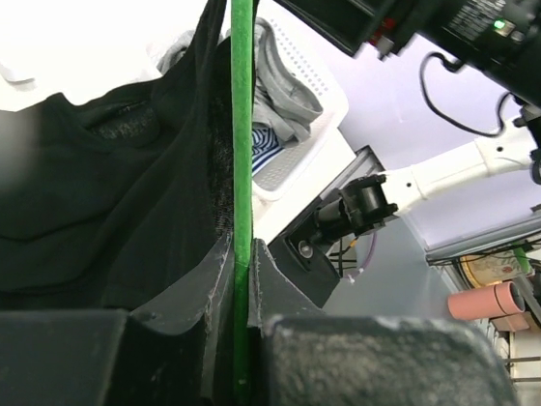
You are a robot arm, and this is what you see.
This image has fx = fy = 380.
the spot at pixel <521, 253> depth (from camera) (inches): 37
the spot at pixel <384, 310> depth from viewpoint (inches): 28
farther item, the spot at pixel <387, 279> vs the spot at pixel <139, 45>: spot at pixel <387, 279>
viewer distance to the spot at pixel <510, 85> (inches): 10
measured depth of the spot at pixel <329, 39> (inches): 9
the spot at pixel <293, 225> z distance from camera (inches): 25
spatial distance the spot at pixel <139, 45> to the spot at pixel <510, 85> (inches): 15
